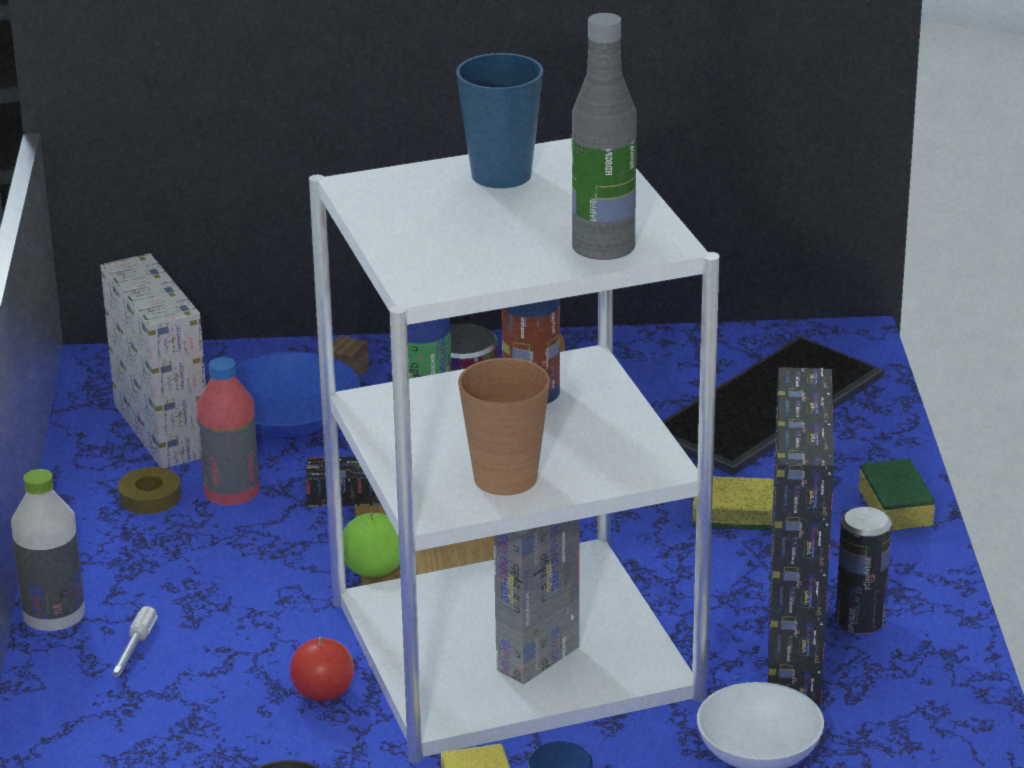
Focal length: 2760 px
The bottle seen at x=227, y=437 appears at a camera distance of 3.1 m.
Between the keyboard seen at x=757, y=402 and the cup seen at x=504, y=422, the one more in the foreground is the cup.
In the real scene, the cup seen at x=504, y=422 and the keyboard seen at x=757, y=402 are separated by 0.8 m, point to point.
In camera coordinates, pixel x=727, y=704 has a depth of 2.8 m.
